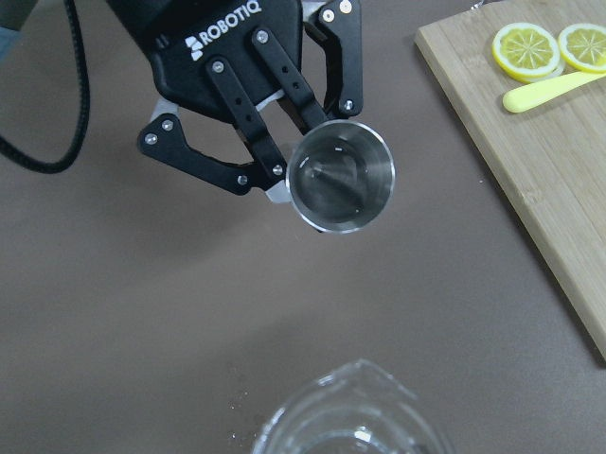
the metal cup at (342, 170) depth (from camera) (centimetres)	21
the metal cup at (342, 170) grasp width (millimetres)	47
